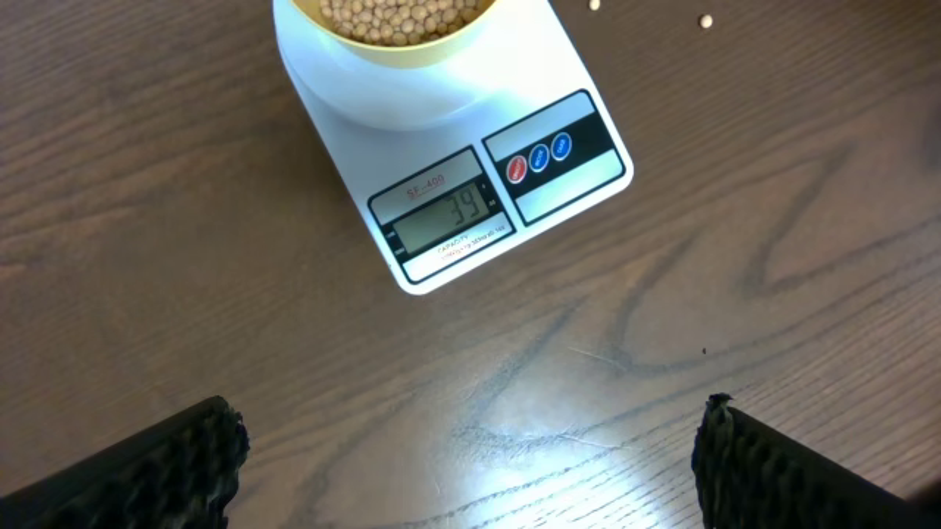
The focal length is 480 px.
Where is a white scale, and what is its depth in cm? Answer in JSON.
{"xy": [465, 184], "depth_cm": 26.9}
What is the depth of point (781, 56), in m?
0.29
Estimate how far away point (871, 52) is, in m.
0.30
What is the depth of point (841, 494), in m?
0.06
